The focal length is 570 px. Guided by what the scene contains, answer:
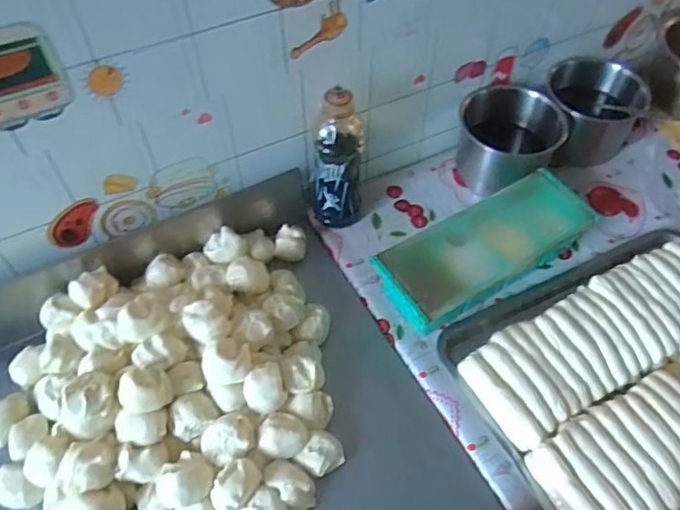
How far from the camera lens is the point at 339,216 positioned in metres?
0.828

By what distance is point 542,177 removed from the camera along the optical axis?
823mm

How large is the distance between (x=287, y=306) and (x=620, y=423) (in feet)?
1.333

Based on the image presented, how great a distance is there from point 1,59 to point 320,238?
0.447m

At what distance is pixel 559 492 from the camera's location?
59.3cm

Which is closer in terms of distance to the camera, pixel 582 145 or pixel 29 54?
pixel 29 54

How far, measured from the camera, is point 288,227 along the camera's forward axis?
816 mm

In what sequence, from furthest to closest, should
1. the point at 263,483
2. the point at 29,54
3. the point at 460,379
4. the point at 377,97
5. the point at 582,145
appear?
the point at 582,145
the point at 377,97
the point at 460,379
the point at 263,483
the point at 29,54

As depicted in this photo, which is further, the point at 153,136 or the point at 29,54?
the point at 153,136

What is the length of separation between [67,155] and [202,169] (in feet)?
0.531

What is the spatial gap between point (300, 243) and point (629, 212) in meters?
0.509

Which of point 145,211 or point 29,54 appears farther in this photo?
point 145,211

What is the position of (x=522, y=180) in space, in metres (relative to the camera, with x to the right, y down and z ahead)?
(0.263, -0.107, 0.824)

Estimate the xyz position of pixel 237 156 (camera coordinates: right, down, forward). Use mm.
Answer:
(-133, -127, 750)

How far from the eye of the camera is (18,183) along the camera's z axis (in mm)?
622

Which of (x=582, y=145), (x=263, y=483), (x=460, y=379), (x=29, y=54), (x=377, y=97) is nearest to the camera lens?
(x=29, y=54)

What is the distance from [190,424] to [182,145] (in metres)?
0.325

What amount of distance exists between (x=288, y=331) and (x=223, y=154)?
9.46 inches

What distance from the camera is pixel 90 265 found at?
2.378 feet

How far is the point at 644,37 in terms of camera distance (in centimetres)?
99.7

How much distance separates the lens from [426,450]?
0.663 meters

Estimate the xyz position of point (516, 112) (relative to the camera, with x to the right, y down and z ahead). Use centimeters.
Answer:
(27.7, -22.3, 90.0)

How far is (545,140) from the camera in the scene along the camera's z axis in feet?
2.904
